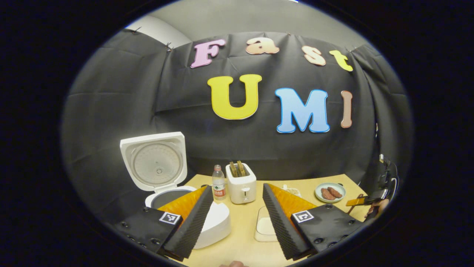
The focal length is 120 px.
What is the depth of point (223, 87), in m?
0.707
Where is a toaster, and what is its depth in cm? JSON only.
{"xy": [242, 184], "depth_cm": 51.0}
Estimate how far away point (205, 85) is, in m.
0.727
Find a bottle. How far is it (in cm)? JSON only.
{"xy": [217, 175], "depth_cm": 56.8}
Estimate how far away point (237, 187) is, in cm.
51.1
